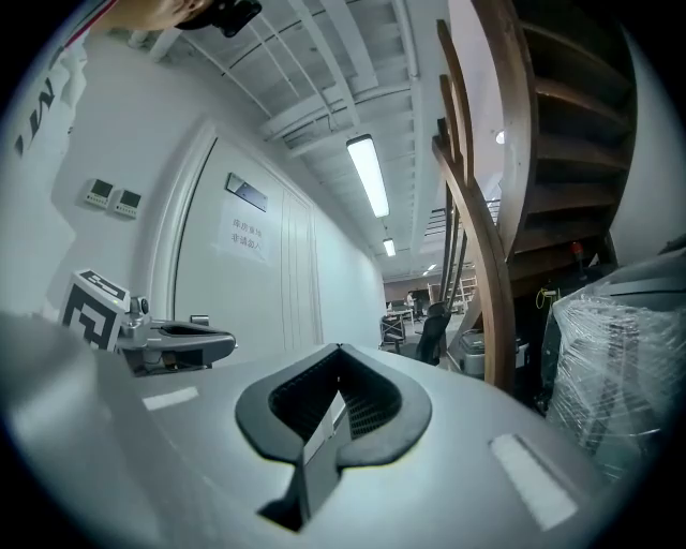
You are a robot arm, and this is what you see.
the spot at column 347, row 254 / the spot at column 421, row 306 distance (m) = 2.97
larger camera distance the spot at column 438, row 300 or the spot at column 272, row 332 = spot at column 438, row 300
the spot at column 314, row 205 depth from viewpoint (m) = 1.46
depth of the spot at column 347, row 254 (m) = 2.19
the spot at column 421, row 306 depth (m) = 4.00
